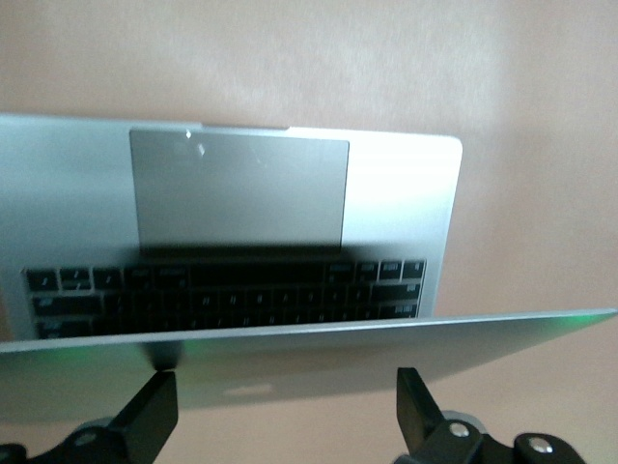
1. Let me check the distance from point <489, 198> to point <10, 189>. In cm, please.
32.4 cm.
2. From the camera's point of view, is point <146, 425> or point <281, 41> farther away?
Point <281, 41>.
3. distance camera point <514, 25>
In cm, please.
25.2 cm.
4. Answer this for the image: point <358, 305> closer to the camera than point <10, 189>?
No.
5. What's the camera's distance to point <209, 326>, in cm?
27.0 cm.
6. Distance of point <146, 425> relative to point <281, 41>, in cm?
21.3 cm.
